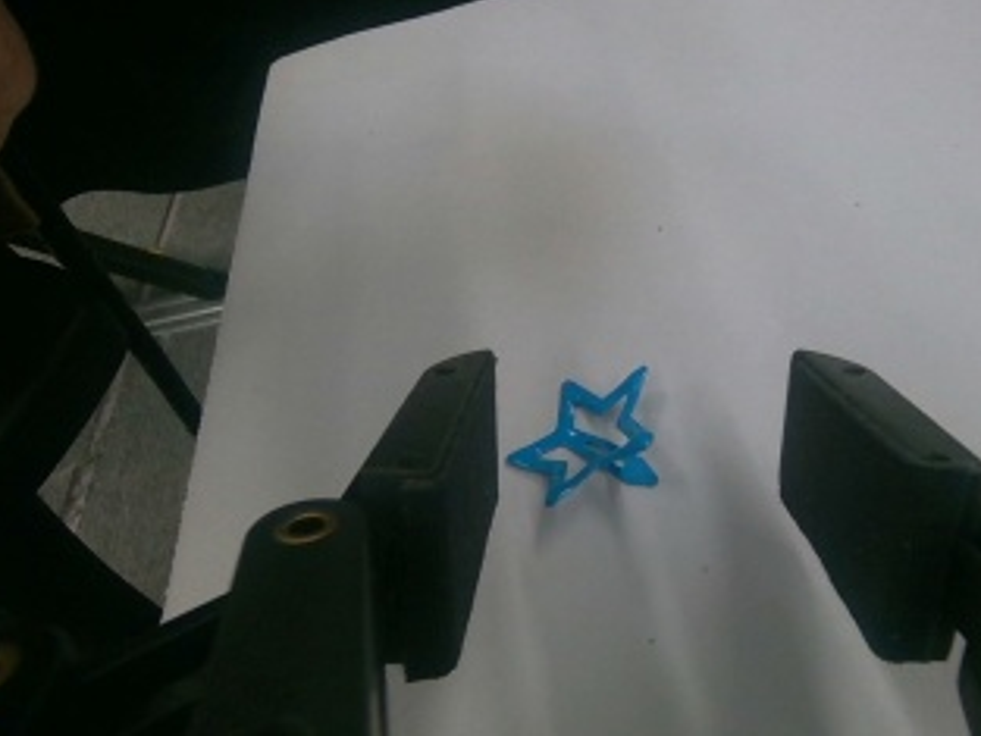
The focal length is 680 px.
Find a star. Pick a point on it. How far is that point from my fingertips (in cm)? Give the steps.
Where the fingertips would meet: at (623, 399), depth ≈ 11.2 cm
Star: at (612, 458), depth ≈ 12.5 cm
Ahead = object depth − fingertip depth = 12.5 − 11.2 = 1.3 cm
Right of the fingertips ≈ -0.1 cm
Down from the fingertips ≈ 1.2 cm
Distance = √(ahead² + right² + down²) = √(1.3² + (-0.1)² + 1.2²) = 1.8 cm
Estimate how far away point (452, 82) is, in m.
0.22
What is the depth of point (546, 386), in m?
0.14
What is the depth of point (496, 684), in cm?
10.6
